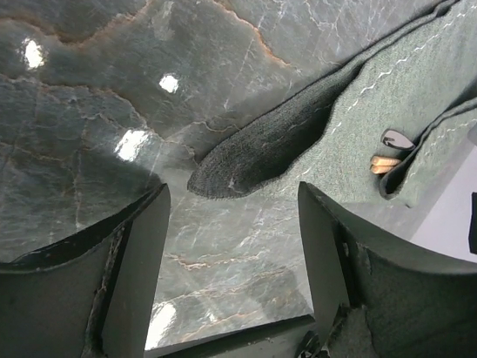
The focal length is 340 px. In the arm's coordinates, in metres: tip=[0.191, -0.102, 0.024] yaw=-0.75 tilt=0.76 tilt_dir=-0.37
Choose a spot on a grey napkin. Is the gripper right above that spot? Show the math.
Grey napkin: at (425, 83)
Spot straight below the gripper: (202, 170)
Offset right in the image: about 0.254 m
Offset up in the image: about -0.033 m (measured in the arm's xy plane; from this camera angle, the point appears above the landing spot)
Image right, in the arm's axes = (cos(yaw), sin(yaw)) = (cos(-0.75), sin(-0.75)) = (0.732, -0.682)
Image up, in the arm's axes = (-sin(yaw), cos(yaw)) = (0.682, 0.732)
Move = offset right * image right + offset up * image up = 0.254 * (0.732, -0.682) + (-0.033) * (0.682, 0.732) = (0.163, -0.197) m
Target = tip + move = (0.191, -0.102) + (0.163, -0.197) = (0.354, -0.299) m
Length of the move = sqrt(0.163^2 + (-0.197)^2) = 0.256 m
Lined up (within 0.02 m)? 0.256 >= 0.02, so no
